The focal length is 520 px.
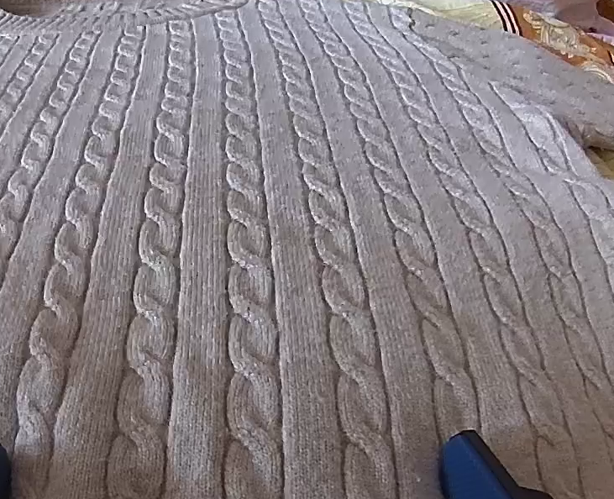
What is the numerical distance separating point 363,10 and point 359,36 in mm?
52

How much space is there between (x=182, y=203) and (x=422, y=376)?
0.099m

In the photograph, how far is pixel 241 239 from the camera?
0.536 ft

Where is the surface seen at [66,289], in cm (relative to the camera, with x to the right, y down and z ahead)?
(-7.2, 1.1, 14.4)

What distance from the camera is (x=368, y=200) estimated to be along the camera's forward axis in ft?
0.611

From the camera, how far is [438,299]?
6.05 inches

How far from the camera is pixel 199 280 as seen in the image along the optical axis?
15.1 centimetres

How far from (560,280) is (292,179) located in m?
0.104

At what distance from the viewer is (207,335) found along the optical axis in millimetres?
135

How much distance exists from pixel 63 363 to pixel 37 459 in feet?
0.093

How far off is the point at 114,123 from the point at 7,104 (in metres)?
0.071

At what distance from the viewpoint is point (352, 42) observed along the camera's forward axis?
30.1cm

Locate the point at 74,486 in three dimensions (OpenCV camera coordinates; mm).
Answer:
(-51, 53, 99)

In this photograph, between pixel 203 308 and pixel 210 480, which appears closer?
pixel 210 480

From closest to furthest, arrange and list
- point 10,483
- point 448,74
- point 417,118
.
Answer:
point 10,483, point 417,118, point 448,74

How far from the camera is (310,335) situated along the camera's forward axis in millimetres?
138

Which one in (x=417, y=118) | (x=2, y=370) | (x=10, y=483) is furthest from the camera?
(x=417, y=118)

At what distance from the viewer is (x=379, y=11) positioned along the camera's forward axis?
345 millimetres

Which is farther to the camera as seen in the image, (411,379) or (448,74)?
(448,74)

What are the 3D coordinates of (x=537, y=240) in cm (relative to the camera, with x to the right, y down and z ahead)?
(8.5, -0.5, 17.6)

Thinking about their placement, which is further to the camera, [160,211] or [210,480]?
[160,211]

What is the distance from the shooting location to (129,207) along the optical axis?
17.3 cm

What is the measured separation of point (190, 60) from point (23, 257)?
0.161 meters
